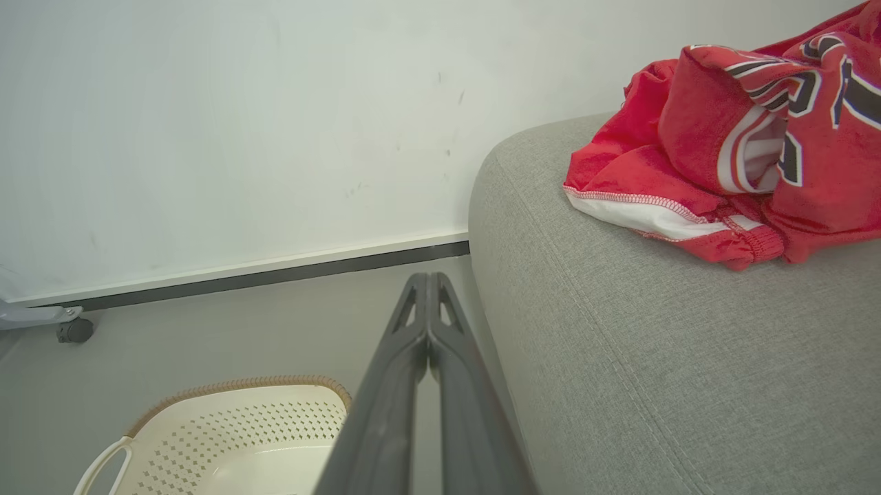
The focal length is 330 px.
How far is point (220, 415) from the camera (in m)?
0.451
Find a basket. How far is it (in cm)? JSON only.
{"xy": [234, 437], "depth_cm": 48.0}
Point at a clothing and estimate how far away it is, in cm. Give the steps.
Pixel: (729, 166)
Endpoints: (710, 45), (763, 260)
Size in the image = sqrt((763 - 710)**2 + (260 - 45)**2) = 221 px
Physical size ~ 13.6 cm
Depth = focal length * physical size / size in the image = 330 * 13.6 / 221 = 20.3 cm
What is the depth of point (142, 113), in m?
0.530
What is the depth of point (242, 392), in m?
0.434
